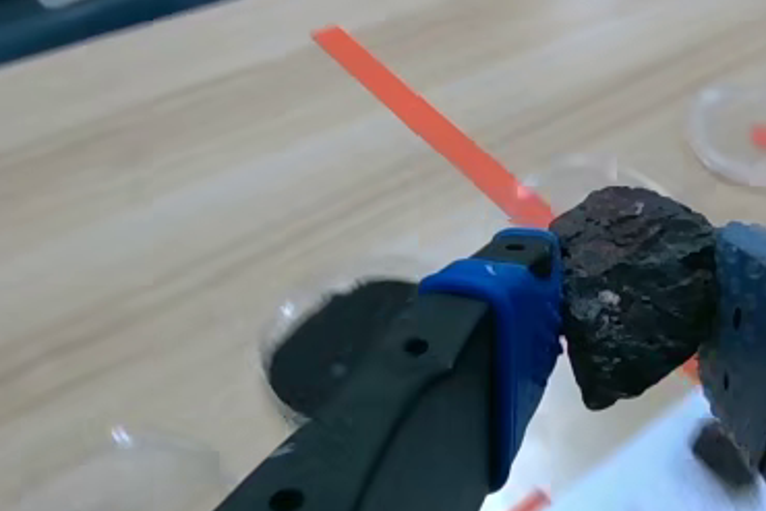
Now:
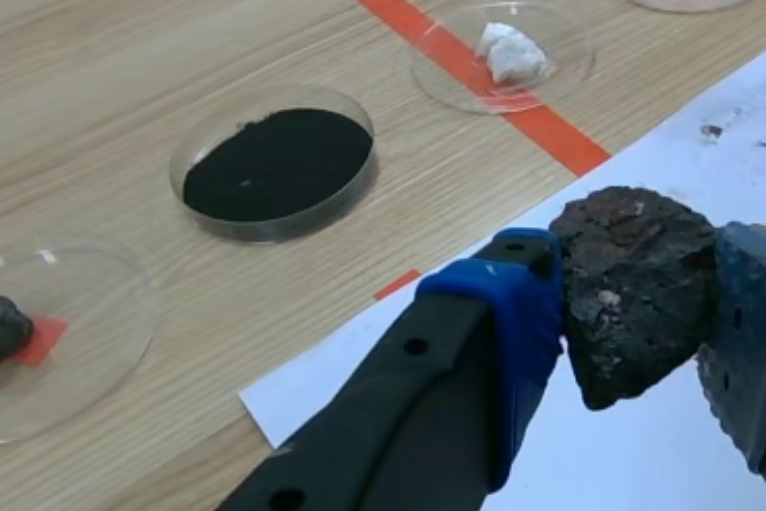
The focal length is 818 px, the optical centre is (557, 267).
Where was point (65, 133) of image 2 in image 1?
[124, 291]
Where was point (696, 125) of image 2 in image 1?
out of view
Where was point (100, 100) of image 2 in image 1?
[161, 251]
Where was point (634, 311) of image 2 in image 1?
moved
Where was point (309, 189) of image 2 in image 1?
hidden
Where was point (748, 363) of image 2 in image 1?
on the gripper
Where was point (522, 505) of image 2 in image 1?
out of view
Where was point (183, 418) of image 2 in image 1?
out of view
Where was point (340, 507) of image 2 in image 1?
on the gripper
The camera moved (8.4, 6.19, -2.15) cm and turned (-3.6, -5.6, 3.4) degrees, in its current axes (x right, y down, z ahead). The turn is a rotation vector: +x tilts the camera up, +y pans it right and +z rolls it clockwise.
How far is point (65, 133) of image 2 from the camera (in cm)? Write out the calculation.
In image 1: (124, 291)
Lens distortion: small
Corrected for the turn = (124, 291) rotated by (3.6, 5.6, -3.4) degrees = (222, 262)
Shift in x = 222 - 65 = 157 px
Pixels from centre = 222 - 557 = -335 px
Depth = (focal length * move right - pixels from centre * move ahead) / shift = (818 * 8.4 - (-335) * (-2.15)) / 157 = (6871.2 - 720.25) / 157 = 6150.95 / 157 = 39.2 cm
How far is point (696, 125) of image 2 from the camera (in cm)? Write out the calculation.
In image 1: out of view, so can't triangulate
Depth by eye: about 36.7 cm
